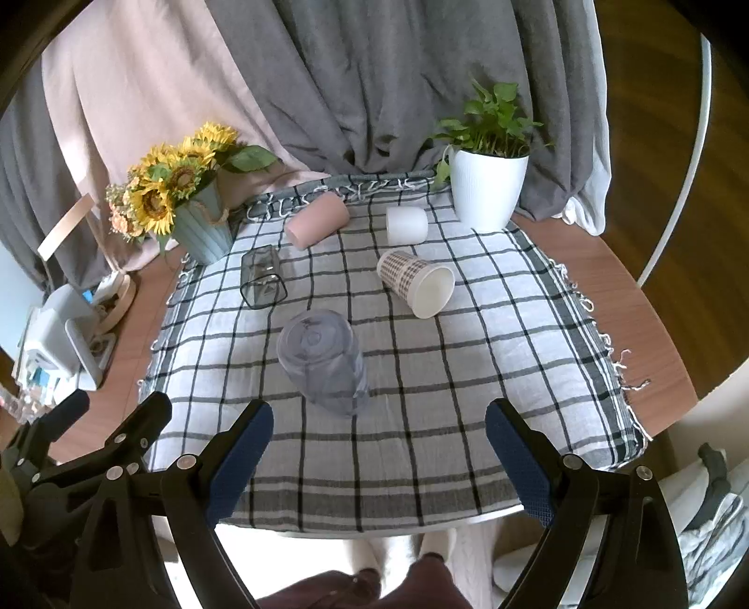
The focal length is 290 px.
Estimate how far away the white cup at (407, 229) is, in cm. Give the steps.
Actual size ≈ 6.3 cm
Edges: (406, 206), (408, 245)
Size in pixels = sqrt((408 - 406)^2 + (245 - 206)^2) = 39 px
Depth = focal length * actual size / size in pixels = 290 * 6.3 / 39 = 46.8 cm
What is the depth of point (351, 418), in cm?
30.8
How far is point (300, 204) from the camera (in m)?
0.587
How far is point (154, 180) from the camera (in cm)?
30.6
